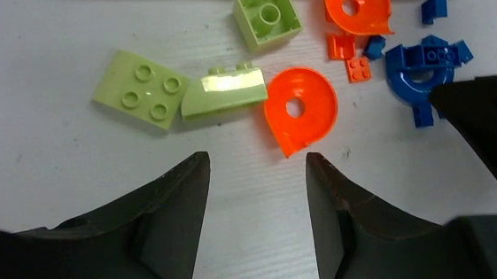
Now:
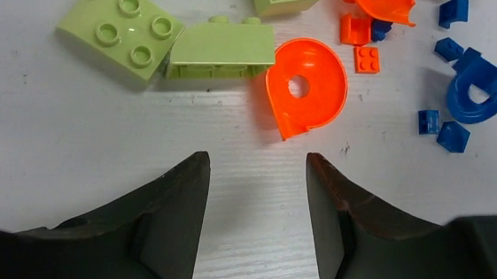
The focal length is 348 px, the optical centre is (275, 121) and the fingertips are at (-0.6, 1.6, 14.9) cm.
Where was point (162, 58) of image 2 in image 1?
[176, 110]
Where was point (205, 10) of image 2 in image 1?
[206, 56]
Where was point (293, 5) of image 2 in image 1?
[278, 41]
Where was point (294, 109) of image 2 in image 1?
[293, 128]
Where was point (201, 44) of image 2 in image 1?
[204, 95]
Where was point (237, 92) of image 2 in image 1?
[244, 122]
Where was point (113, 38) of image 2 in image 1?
[135, 102]
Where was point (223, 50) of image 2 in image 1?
[223, 96]
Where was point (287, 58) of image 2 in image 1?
[280, 87]
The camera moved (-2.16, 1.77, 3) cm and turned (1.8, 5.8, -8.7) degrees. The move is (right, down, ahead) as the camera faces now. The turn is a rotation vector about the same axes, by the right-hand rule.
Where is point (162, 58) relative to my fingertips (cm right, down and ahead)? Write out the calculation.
In image 1: (176, 110)
Lens distortion: small
With the camera's turn undone = (176, 110) rotated by (-1.8, -5.8, 8.7) degrees = (139, 103)
Disparity in y = 103 - 58 = 45 px
Pixels from centre = 103 - 121 = -18 px
Depth = (focal length * move down - pixels from centre * move ahead) / disparity = (348 * 1.77 - (-18) * 3) / 45 = (615.96 - (-54)) / 45 = 669.96 / 45 = 14.9 cm
Right of the camera = (x - centre x) * depth / focal length = (162 - 275) * 14.9 / 348 = -4.8 cm
Down from the camera = (y - centre y) * depth / focal length = (58 - 121) * 14.9 / 348 = -2.7 cm
Offset = (right, down, depth) - fingertips = (-4.8, -2.7, 14.9) - (-0.6, 1.6, 14.9) = (-4.2, -4.3, 0.0) cm
If I closed now, would that point be between the fingertips? no
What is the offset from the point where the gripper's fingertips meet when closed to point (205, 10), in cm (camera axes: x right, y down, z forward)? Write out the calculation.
In image 1: (206, 56)
Lens distortion: small
With the camera's turn undone = (206, 56) rotated by (-1.8, -5.8, 8.7) degrees = (179, 53)
Disparity in y = 53 - 10 = 43 px
Pixels from centre = 53 - 121 = -68 px
Depth = (focal length * move down - pixels from centre * move ahead) / disparity = (348 * 1.77 - (-68) * 3) / 43 = (615.96 - (-204)) / 43 = 819.96 / 43 = 19.1 cm
Right of the camera = (x - centre x) * depth / focal length = (205 - 275) * 19.1 / 348 = -3.8 cm
Down from the camera = (y - centre y) * depth / focal length = (10 - 121) * 19.1 / 348 = -6.1 cm
Offset = (right, down, depth) - fingertips = (-3.8, -6.1, 19.1) - (-0.6, 1.6, 14.9) = (-3.2, -7.7, 4.2) cm
If I closed now, would that point be between the fingertips? no
